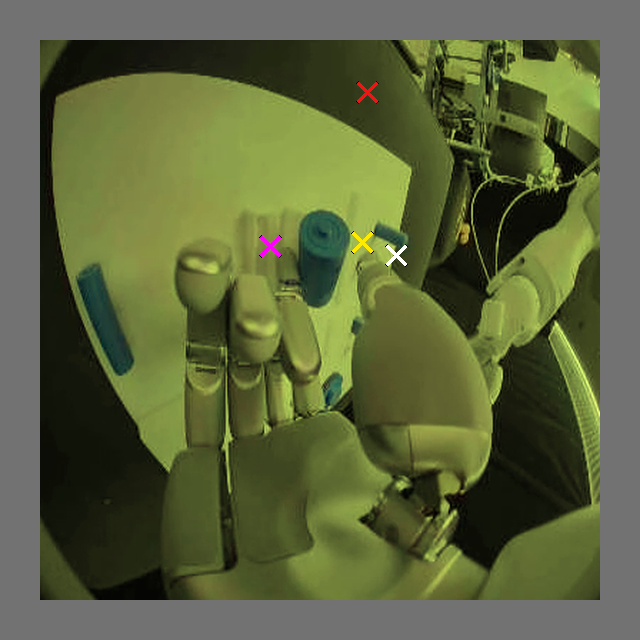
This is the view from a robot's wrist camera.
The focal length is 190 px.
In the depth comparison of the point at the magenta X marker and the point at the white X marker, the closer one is the point at the magenta X marker.
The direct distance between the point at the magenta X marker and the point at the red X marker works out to 0.159 m.
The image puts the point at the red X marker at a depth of 0.132 m.
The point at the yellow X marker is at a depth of 0.215 m.
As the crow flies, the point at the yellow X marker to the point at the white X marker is 0.153 m.
